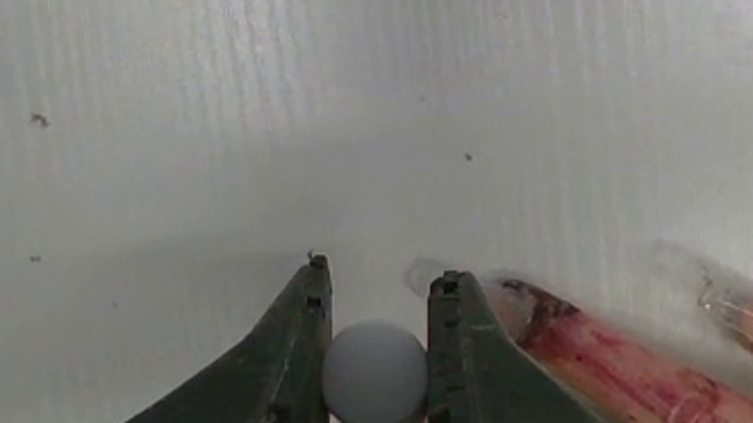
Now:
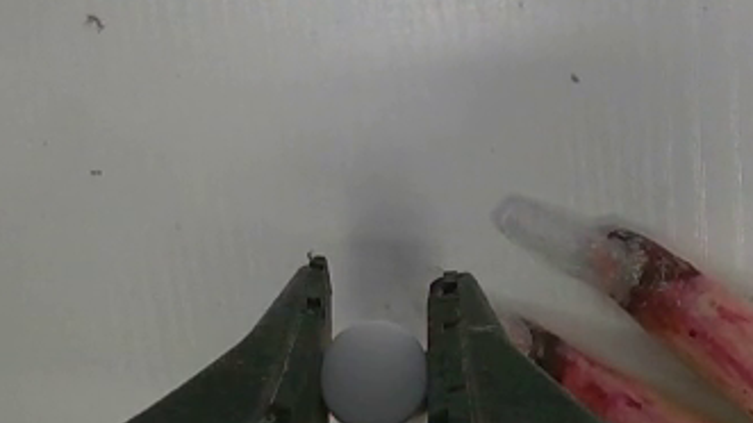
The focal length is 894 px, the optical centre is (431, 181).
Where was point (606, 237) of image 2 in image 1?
[501, 287]
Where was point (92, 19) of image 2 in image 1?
[37, 117]
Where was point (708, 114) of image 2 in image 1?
[575, 182]
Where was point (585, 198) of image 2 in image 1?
[481, 256]
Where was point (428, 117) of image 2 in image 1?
[347, 193]
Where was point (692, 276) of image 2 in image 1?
[574, 312]
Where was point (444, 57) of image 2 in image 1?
[360, 143]
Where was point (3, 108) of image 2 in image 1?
out of view
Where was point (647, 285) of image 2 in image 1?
[538, 322]
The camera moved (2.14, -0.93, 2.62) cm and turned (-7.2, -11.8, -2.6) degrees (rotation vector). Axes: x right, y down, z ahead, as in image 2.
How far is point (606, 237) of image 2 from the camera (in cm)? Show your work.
In image 1: (501, 287)
Lens distortion: small
With the camera's turn undone = (501, 287) rotated by (7.2, 11.8, 2.6) degrees = (688, 183)
Shift in x = 688 − 606 = 82 px
Pixels from centre = 688 − 431 = 257 px
Depth = (focal length × move right − pixels from centre × move ahead) ÷ shift = (894 × 2.14 − 257 × 2.62) ÷ 82 = (1913.16 − 673.34) ÷ 82 = 1239.82 ÷ 82 = 15.1 cm
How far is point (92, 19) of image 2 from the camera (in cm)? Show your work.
In image 1: (37, 117)
Lens distortion: small
With the camera's turn undone = (37, 117) rotated by (7.2, 11.8, 2.6) degrees = (242, -3)
Shift in x = 242 − 92 = 150 px
Pixels from centre = 242 − 431 = -189 px
Depth = (focal length × move right − pixels from centre × move ahead) ÷ shift = (894 × 2.14 − (-189) × 2.62) ÷ 150 = (1913.16 − (-495.18)) ÷ 150 = 2408.34 ÷ 150 = 16.1 cm
